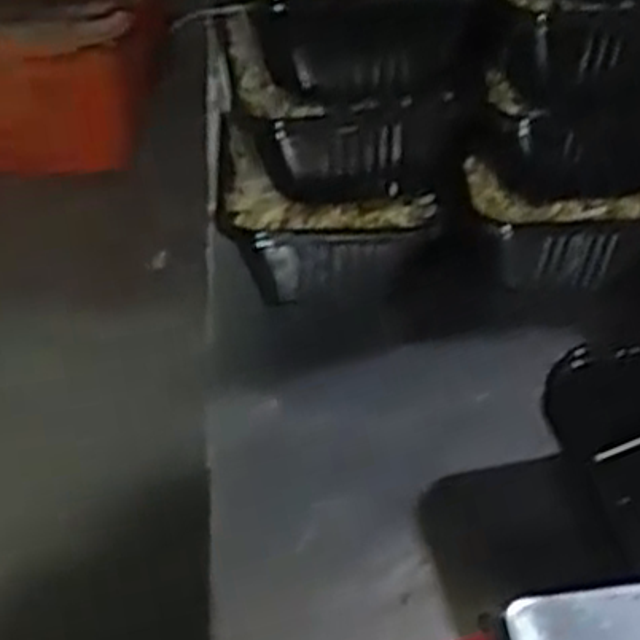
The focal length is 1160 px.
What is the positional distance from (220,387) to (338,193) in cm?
12.0

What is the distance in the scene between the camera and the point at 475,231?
58.2 centimetres

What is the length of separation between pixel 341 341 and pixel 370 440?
2.93 inches

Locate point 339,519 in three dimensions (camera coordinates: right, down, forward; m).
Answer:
(0.009, 0.090, 0.524)

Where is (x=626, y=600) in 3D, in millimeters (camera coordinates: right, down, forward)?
(100, 92, 378)

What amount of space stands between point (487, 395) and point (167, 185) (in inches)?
49.75

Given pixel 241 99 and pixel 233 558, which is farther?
pixel 241 99

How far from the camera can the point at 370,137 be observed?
21.43 inches

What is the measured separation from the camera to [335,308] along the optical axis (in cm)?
61.6

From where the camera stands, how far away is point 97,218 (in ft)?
6.188

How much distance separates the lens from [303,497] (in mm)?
533

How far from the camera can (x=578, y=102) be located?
53.6 centimetres

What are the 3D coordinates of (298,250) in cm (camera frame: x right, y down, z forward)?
(-1.0, -3.4, 57.0)

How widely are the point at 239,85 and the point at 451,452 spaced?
0.203 metres

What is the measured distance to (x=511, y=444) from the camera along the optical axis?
21.44 inches

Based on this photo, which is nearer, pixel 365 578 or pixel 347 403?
pixel 365 578

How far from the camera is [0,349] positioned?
166.8 centimetres

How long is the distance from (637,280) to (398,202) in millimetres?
138

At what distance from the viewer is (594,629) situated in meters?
0.372

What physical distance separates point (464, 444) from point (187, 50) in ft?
3.603
